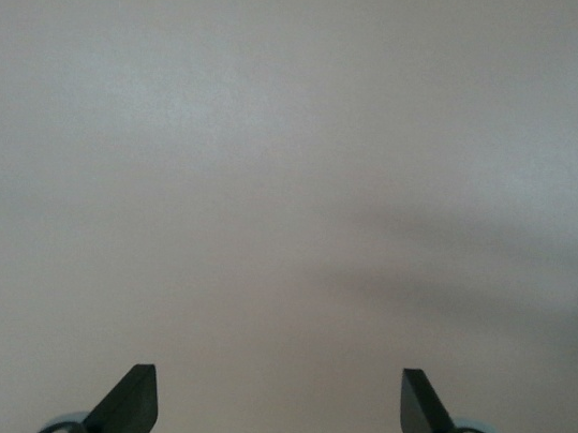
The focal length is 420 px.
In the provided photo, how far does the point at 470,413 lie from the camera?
622 mm

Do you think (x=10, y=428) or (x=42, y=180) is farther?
(x=10, y=428)

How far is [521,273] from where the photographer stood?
588 millimetres

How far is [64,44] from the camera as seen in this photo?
58.6 centimetres

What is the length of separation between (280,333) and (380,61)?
414mm

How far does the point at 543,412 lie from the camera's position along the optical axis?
2.014ft

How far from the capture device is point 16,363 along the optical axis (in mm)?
657

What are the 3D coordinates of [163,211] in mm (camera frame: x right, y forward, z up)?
(-181, 609, 6)

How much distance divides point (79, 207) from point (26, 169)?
9.2 centimetres

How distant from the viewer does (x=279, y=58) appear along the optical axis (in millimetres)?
570

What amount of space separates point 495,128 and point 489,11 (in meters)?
0.15

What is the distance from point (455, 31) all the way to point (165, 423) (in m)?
0.72

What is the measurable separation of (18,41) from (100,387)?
1.701 feet

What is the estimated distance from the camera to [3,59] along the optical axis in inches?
23.39

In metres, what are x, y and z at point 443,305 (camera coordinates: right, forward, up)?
(0.229, 0.602, -0.133)

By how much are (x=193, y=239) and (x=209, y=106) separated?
0.19 m

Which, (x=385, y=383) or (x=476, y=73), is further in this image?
(x=385, y=383)

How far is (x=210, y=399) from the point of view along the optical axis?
25.41 inches

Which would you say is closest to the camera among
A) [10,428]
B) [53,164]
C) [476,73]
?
[476,73]

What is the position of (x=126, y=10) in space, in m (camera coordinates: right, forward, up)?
(-0.218, 0.575, 0.276)

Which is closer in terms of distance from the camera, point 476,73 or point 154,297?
point 476,73

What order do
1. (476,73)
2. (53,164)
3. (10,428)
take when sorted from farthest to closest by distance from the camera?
(10,428) > (53,164) > (476,73)

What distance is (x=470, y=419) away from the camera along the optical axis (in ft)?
2.04
